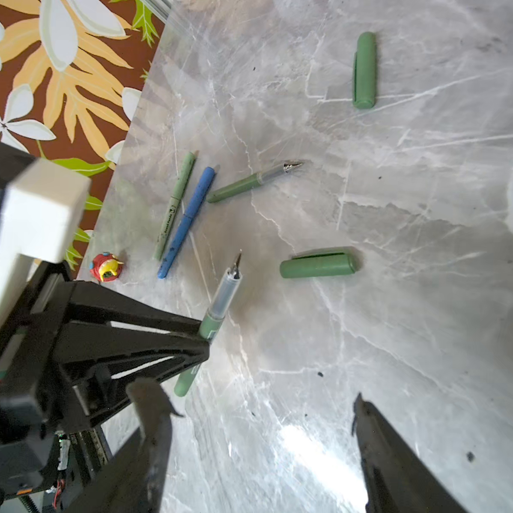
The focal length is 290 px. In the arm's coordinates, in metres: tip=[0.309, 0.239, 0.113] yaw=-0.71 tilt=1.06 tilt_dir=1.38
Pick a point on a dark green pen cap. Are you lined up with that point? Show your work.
Dark green pen cap: pixel (322, 262)
Going straight down, the gripper lands at: (376, 403)
Error right in the picture ~ -0.021 m
Error up in the picture ~ 0.082 m
Picture right, in the arm's axes = (cos(yaw), sin(yaw)) = (cos(-0.71), sin(-0.71)) = (0.758, -0.652)
Picture up, in the arm's axes = (-sin(yaw), cos(yaw)) = (0.652, 0.758)
Move = error right * picture right + error up * picture up = -0.021 * (0.758, -0.652) + 0.082 * (0.652, 0.758) = (0.038, 0.076) m
New position = tip + move = (0.309, 0.239) + (0.038, 0.076) = (0.347, 0.315) m
Length of the move = sqrt(0.038**2 + 0.076**2) = 0.085 m
Lined up (within 0.02 m)? 0.085 >= 0.02, so no
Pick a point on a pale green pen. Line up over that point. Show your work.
Pale green pen: pixel (185, 173)
Going straight down, the gripper lands at: (376, 403)
Error right in the picture ~ -0.201 m
Error up in the picture ~ 0.244 m
Picture right, in the arm's axes = (cos(yaw), sin(yaw)) = (cos(-0.71), sin(-0.71)) = (0.758, -0.652)
Picture up, in the arm's axes = (-sin(yaw), cos(yaw)) = (0.652, 0.758)
Move = error right * picture right + error up * picture up = -0.201 * (0.758, -0.652) + 0.244 * (0.652, 0.758) = (0.007, 0.316) m
New position = tip + move = (0.309, 0.239) + (0.007, 0.316) = (0.316, 0.555) m
Length of the move = sqrt(0.007**2 + 0.316**2) = 0.316 m
Lined up already (within 0.02 m)? 0.316 >= 0.02, so no
